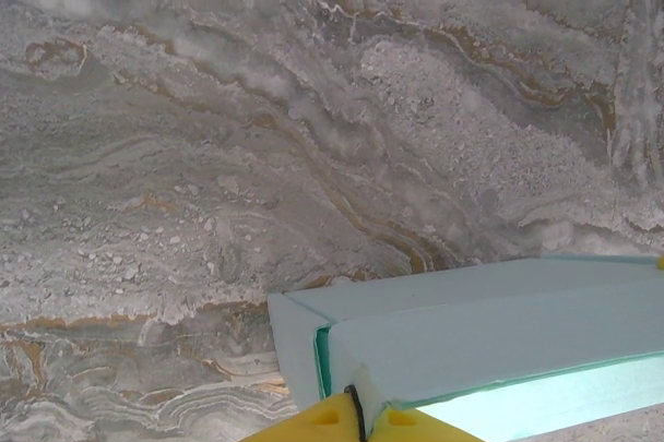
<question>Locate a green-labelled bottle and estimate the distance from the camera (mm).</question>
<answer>Green-labelled bottle not found</answer>
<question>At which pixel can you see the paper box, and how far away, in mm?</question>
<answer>(512,327), 109 millimetres</answer>
